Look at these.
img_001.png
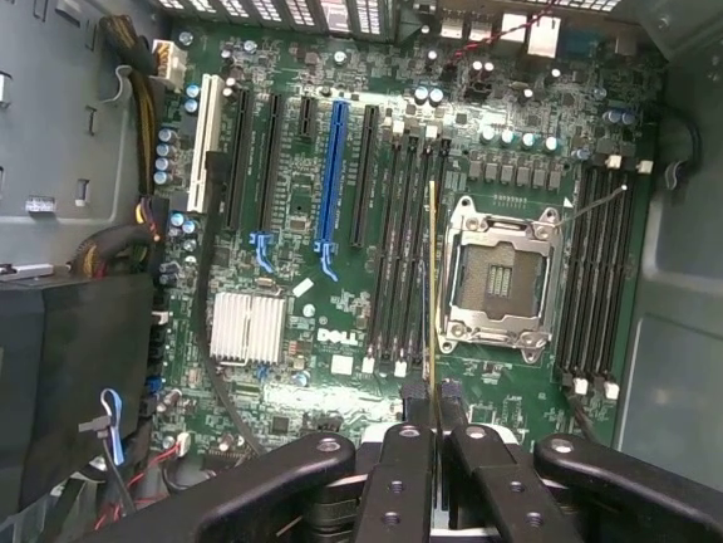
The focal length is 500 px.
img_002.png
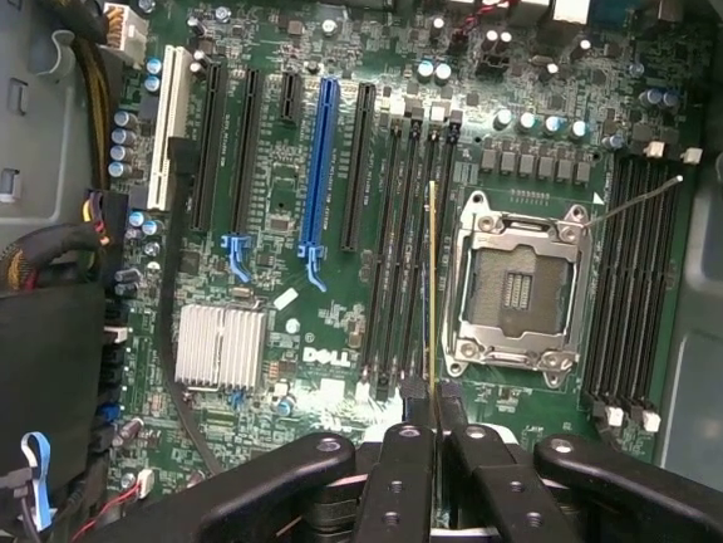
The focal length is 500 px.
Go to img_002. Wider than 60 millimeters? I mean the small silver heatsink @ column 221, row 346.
No
